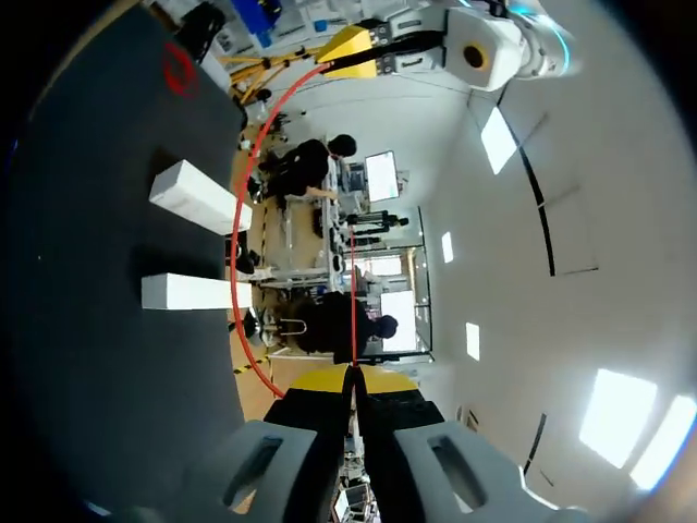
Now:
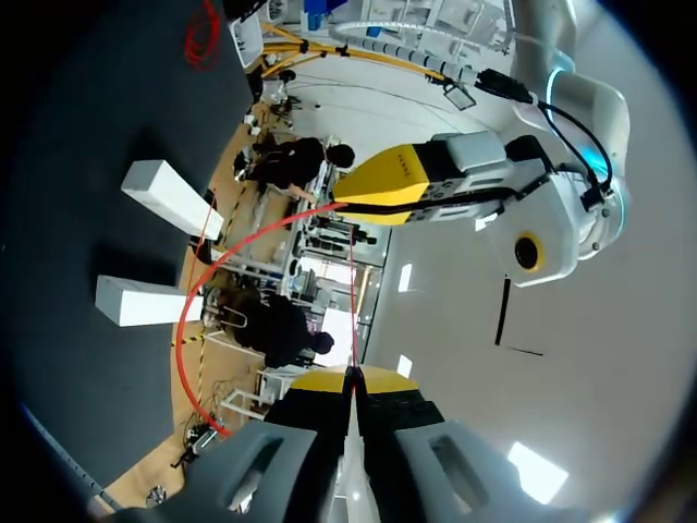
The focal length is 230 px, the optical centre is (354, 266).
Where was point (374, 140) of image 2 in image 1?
[371, 123]
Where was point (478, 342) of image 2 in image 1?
[534, 280]
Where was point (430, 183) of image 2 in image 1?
[369, 30]
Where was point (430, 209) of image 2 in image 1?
[388, 57]
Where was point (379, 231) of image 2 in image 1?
[407, 211]
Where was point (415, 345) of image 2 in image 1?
[477, 308]
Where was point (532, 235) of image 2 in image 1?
[471, 43]
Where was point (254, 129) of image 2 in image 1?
[253, 151]
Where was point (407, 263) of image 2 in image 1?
[445, 232]
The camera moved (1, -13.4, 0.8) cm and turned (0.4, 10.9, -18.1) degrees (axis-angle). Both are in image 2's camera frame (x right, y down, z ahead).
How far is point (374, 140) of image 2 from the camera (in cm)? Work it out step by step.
Same point in image 1: (371, 123)
Lens distortion: too large to triangulate
Depth by eye ≈ 291.5 cm
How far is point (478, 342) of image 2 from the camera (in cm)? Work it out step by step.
Same point in image 1: (534, 280)
Lens distortion: too large to triangulate
Depth by eye ≈ 192.6 cm
